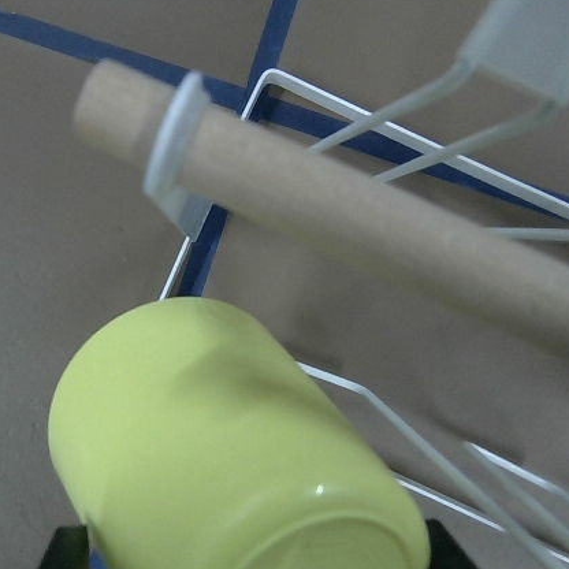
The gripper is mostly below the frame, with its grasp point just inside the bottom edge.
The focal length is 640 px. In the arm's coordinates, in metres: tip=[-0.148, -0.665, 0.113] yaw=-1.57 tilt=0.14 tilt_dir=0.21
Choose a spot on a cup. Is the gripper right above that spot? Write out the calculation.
Cup: pixel (222, 469)
Going straight down, the gripper lands at: (243, 547)
Offset right in the picture ≈ -0.005 m
Offset up in the picture ≈ 0.029 m
Picture right, in the arm's axes = (cos(yaw), sin(yaw)) = (cos(-1.57), sin(-1.57)) = (0.001, -1.000)
Picture up, in the arm's axes = (-sin(yaw), cos(yaw)) = (1.000, 0.001)
Move = offset right × picture right + offset up × picture up = -0.005 × (0.001, -1.000) + 0.029 × (1.000, 0.001) = (0.029, 0.005) m
Goal = tip + move = (-0.148, -0.665) + (0.029, 0.005) = (-0.119, -0.660) m
Distance to move = √(0.029² + 0.005²) = 0.029 m
Lined up (within 0.02 m)? 0.029 ≥ 0.02, so no
